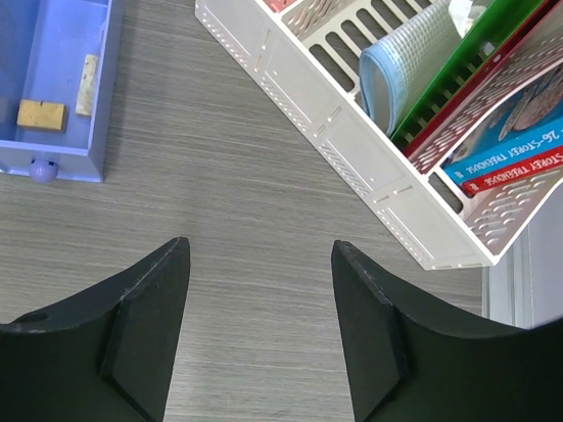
depth reading for point [126, 245]	32.2cm
closest to lens, point [239, 368] or point [462, 32]	point [462, 32]
point [479, 178] distance from lens	37.3cm
point [213, 286] depth estimate	33.4cm
point [529, 47] camera depth	35.1cm
depth at point [116, 266]	31.8cm
